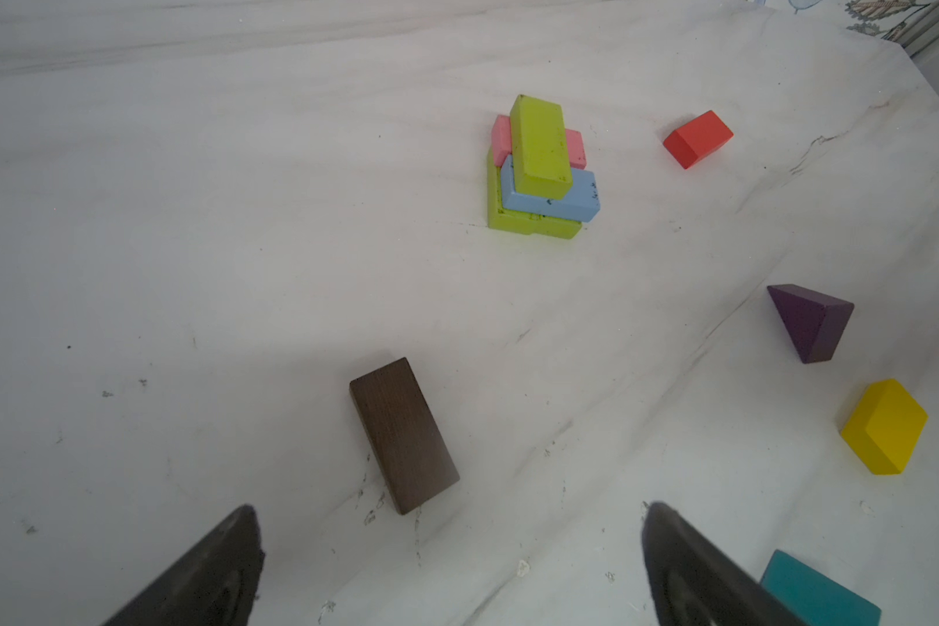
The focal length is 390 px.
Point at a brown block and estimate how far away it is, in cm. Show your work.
Location: (404, 433)
Edge pixels: (373, 449), (435, 422)
Span in pixels = √((435 − 373)² + (449 − 422)²) = 68 px
Physical span ≈ 3.0 cm
Distance = focal length × physical span / span in pixels = 390 × 3.0 / 68 = 17.2 cm
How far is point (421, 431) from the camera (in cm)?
18.1
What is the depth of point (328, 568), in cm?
16.5
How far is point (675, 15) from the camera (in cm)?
43.2
